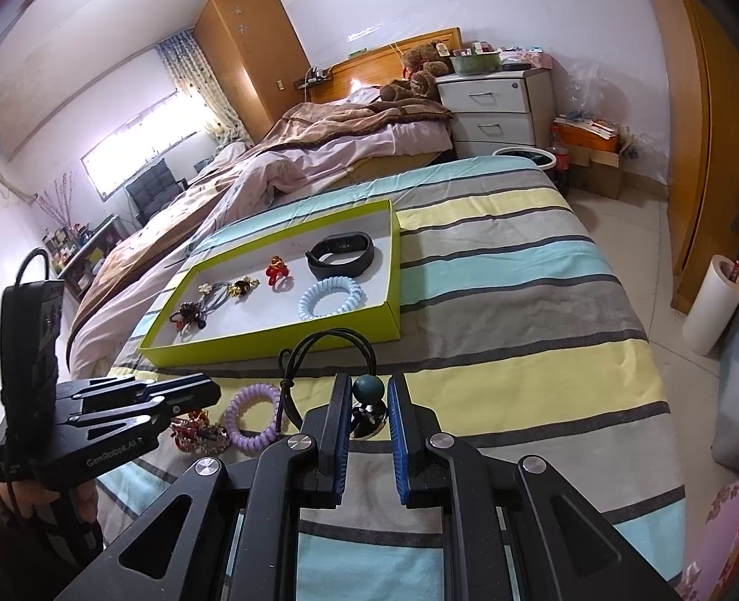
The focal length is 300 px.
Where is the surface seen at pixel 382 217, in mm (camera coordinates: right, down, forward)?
(13, -84, 295)

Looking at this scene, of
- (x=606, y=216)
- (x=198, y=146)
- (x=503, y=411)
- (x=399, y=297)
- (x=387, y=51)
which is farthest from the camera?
(x=198, y=146)

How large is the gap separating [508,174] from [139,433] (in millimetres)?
418

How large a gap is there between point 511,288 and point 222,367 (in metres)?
0.242

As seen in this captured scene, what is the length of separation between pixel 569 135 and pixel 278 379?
1.398 meters

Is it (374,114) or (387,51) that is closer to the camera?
(374,114)

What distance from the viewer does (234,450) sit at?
17.4 cm

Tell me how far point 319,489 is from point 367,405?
0.186 ft

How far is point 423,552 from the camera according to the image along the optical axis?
101 millimetres

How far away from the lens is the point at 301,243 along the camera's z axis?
32.6 centimetres

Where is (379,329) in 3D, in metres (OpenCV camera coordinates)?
(0.006, 0.018, 0.193)

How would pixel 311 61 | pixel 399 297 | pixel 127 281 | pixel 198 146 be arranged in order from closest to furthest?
pixel 399 297
pixel 127 281
pixel 311 61
pixel 198 146

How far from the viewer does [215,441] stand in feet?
0.584

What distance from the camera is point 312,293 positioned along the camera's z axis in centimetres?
25.6

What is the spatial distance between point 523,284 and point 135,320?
84.2 centimetres

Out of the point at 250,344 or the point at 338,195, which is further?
the point at 338,195

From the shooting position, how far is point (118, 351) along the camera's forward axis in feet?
1.998

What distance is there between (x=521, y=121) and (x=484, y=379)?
1156 mm

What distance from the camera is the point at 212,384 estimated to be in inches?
7.45

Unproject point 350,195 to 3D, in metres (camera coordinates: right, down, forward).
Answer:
(-0.026, -0.148, 0.407)

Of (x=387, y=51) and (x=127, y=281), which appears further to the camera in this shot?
(x=387, y=51)

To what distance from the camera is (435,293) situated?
8.57 inches

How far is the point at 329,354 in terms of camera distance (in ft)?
0.690
